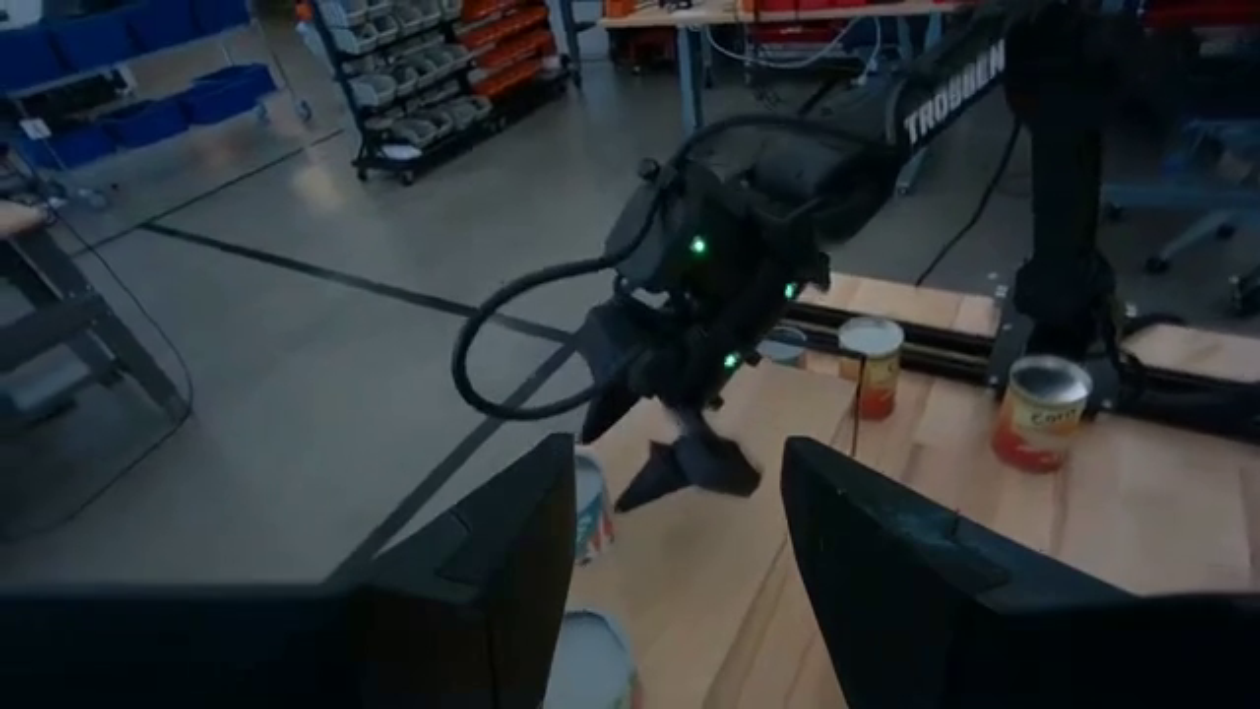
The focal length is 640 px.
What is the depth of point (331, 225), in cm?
371.4
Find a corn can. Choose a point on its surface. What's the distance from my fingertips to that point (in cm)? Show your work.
Where the fingertips would meet: at (693, 471), depth ≈ 11.0 cm
Corn can: at (593, 542), depth ≈ 46.3 cm
Forward = object depth - fingertip depth = 46.3 - 11.0 = 35.3 cm
Right of the fingertips ≈ -4.0 cm
Down from the fingertips ≈ 11.4 cm
Straight-line distance = sqrt(forward^2 + right^2 + down^2) = sqrt(35.3^2 + (-4.0)^2 + 11.4^2) = 37.3 cm
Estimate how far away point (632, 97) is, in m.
4.86
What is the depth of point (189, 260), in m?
3.58
